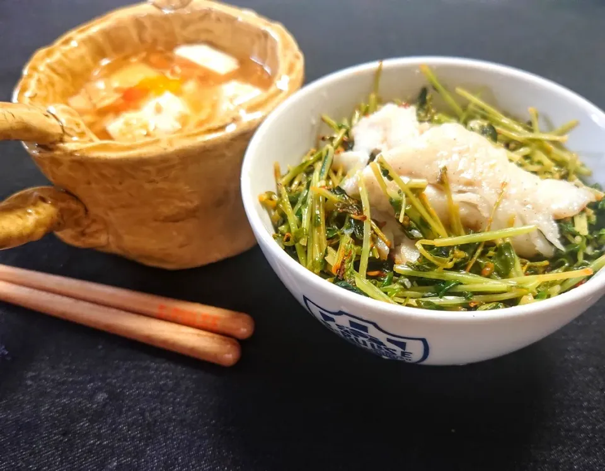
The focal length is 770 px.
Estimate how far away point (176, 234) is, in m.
0.324
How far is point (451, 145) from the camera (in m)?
0.283
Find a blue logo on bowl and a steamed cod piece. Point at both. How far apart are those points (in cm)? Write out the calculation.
Blue logo on bowl: at (370, 335), depth ≈ 25.6 cm
Steamed cod piece: at (481, 185), depth ≈ 27.6 cm
Difference across the image ≈ 6.6 cm
Depth difference = 27.6 − 25.6 = 2.0 cm
Straight-line distance = √(difference across the image² + depth difference²) = √(6.6² + 2.0²) = 6.9 cm
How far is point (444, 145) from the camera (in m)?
0.282
